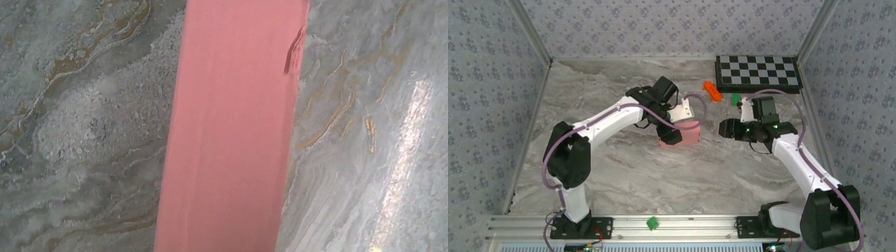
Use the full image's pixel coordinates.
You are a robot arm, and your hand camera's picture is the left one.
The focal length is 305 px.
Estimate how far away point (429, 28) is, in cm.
19.9
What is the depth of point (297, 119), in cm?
20.1
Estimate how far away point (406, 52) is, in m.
0.20
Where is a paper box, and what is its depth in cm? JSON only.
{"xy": [229, 157], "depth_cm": 9.9}
